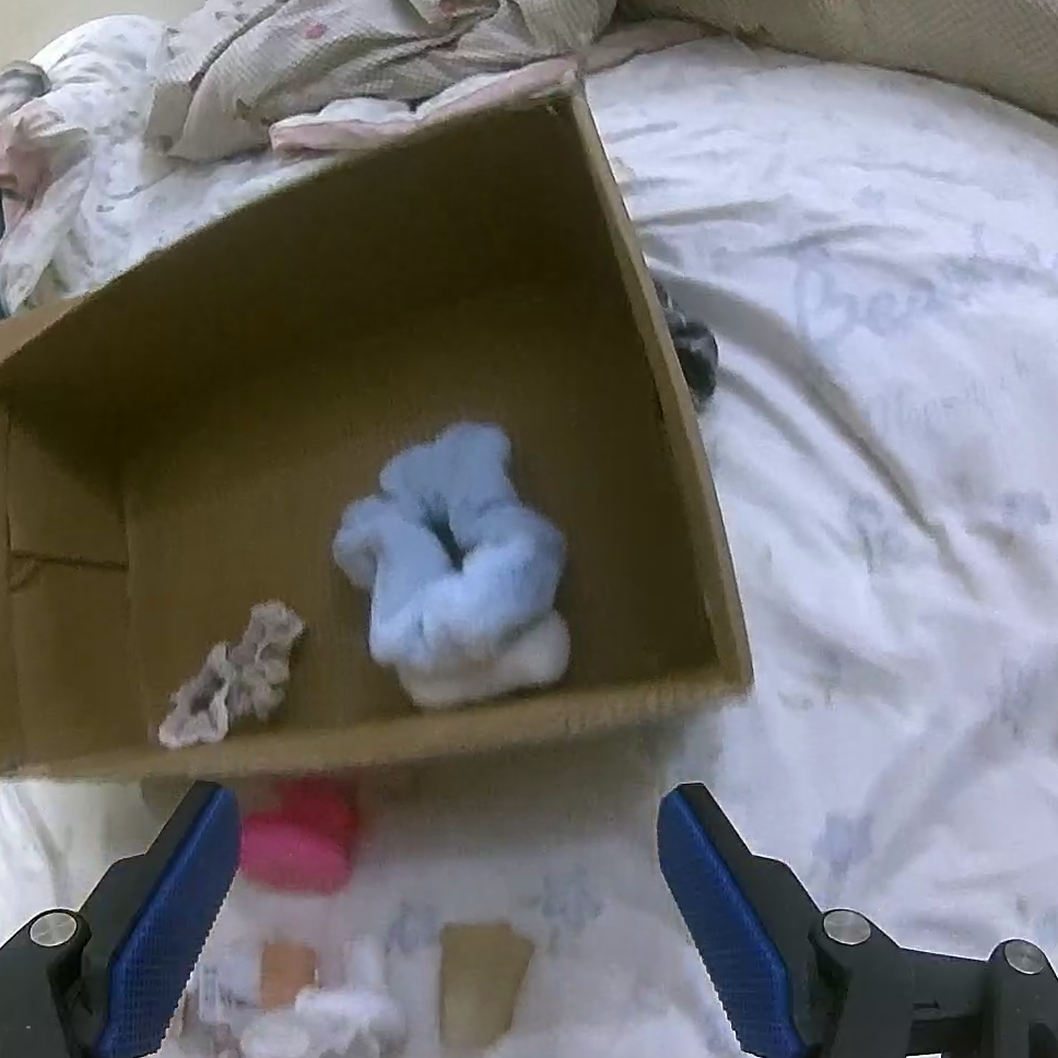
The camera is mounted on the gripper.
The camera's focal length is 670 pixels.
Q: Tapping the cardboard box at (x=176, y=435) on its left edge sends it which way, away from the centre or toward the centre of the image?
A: Toward the centre
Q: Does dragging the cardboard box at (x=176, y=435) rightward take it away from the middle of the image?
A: No
